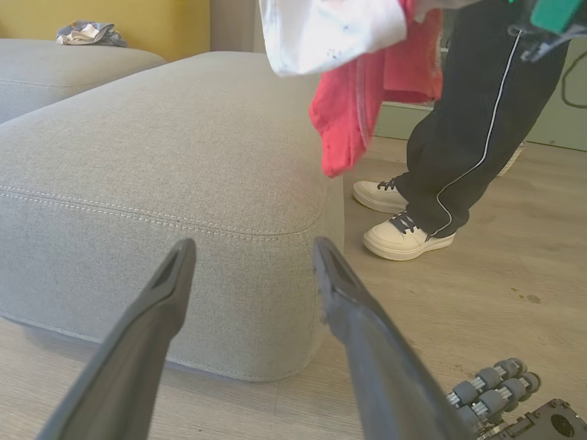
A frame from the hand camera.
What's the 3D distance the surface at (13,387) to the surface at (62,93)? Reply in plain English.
The distance is about 60.6 cm.
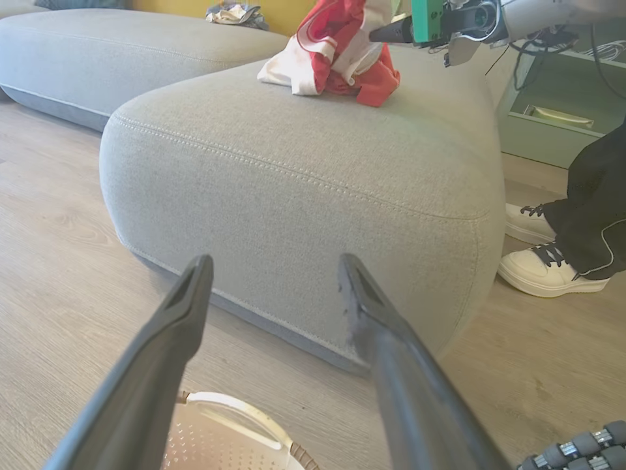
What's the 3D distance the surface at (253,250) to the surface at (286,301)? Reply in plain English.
The distance is about 8.3 cm.
